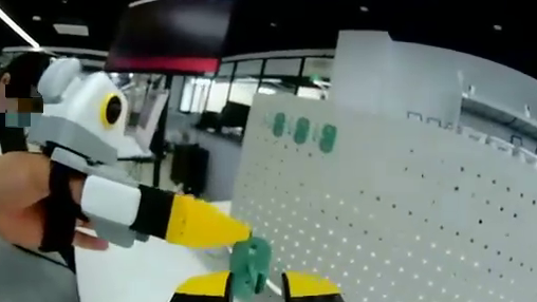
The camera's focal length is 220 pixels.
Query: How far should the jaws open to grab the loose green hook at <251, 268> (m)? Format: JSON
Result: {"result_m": 0.023}
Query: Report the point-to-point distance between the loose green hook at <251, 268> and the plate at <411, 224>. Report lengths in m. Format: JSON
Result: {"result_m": 0.237}
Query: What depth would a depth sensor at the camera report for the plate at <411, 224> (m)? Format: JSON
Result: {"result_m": 0.235}
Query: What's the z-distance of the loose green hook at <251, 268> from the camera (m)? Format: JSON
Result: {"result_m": 0.118}
